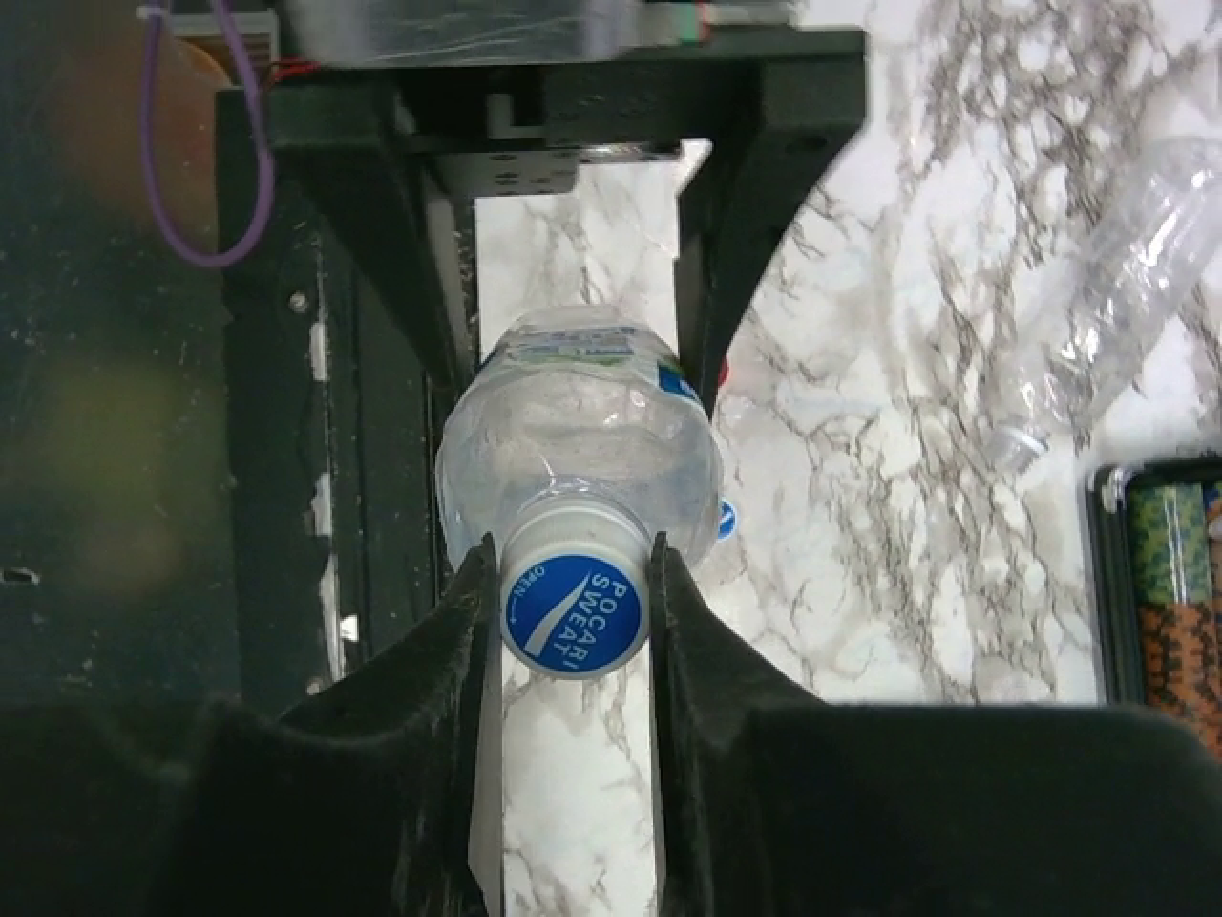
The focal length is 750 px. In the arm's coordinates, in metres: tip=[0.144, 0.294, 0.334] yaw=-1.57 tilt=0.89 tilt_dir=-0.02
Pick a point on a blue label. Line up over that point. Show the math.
Blue label: pixel (554, 631)
Where the gripper would land: (597, 504)
Error right in the image ≈ -0.003 m
Error up in the image ≈ -0.003 m
Image right, in the arm's axes = (cos(yaw), sin(yaw)) = (cos(-1.57), sin(-1.57)) = (0.001, -1.000)
Image up, in the arm's axes = (-sin(yaw), cos(yaw)) = (1.000, 0.001)
Move = error right × image right + error up × image up = -0.003 × (0.001, -1.000) + (-0.003) × (1.000, 0.001) = (-0.003, 0.003) m
New position = tip + move = (0.144, 0.294) + (-0.003, 0.003) = (0.141, 0.297) m
Length of the move = √((-0.003)² + 0.003²) = 0.004 m
Lined up before the move (within 0.02 m)? 0.004 < 0.02, so yes
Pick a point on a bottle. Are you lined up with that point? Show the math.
Bottle: pixel (579, 449)
Where the gripper would land: (597, 504)
Error right in the image ≈ -0.001 m
Error up in the image ≈ 0.023 m
Image right, in the arm's axes = (cos(yaw), sin(yaw)) = (cos(-1.57), sin(-1.57)) = (0.001, -1.000)
Image up, in the arm's axes = (-sin(yaw), cos(yaw)) = (1.000, 0.001)
Move = error right × image right + error up × image up = -0.001 × (0.001, -1.000) + 0.023 × (1.000, 0.001) = (0.023, 0.001) m
New position = tip + move = (0.144, 0.294) + (0.023, 0.001) = (0.167, 0.295) m
Length of the move = √(0.023² + 0.001²) = 0.023 m
Lined up (within 0.02 m)? 0.023 ≥ 0.02, so no
